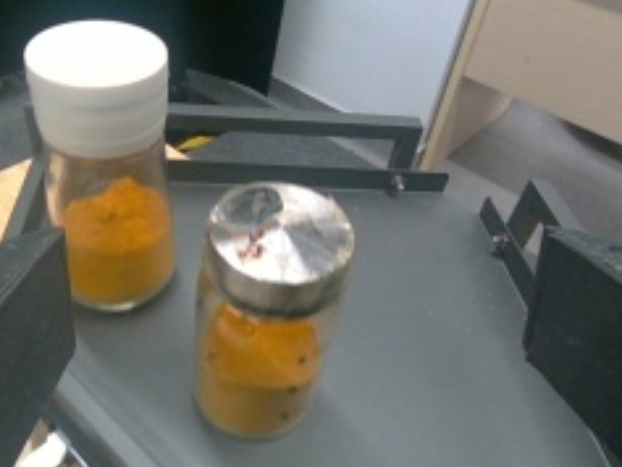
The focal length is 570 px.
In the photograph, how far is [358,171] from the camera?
401 mm

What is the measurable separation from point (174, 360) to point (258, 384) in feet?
0.231

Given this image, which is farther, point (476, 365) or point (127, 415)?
point (476, 365)

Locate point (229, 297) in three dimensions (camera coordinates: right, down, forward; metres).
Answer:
(-0.030, 0.023, 0.204)

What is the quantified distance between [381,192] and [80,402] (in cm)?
25.1

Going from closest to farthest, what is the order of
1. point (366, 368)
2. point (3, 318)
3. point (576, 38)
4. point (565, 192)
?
point (3, 318) < point (366, 368) < point (576, 38) < point (565, 192)

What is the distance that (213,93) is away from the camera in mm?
1879

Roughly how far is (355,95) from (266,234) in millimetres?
1761

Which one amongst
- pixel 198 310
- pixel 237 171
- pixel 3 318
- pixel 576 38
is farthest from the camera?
pixel 576 38

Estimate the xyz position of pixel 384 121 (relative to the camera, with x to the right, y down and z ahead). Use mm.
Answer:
(47, -73, 376)

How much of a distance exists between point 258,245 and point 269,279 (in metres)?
0.015

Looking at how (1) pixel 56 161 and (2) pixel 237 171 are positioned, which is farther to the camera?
(2) pixel 237 171

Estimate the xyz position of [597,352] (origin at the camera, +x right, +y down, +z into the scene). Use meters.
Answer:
(0.042, 0.018, 0.089)

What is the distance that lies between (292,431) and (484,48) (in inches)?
59.20

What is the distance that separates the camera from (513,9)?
146.7 cm

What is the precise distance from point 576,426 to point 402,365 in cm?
8.8

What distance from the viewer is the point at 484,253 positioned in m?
0.387

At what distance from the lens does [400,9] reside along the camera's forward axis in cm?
164.6

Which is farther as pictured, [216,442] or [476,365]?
[476,365]

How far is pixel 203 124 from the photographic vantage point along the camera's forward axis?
35.8 centimetres

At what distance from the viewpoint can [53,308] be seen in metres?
0.088

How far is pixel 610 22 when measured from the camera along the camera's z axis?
134.5 centimetres

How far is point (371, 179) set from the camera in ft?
1.330
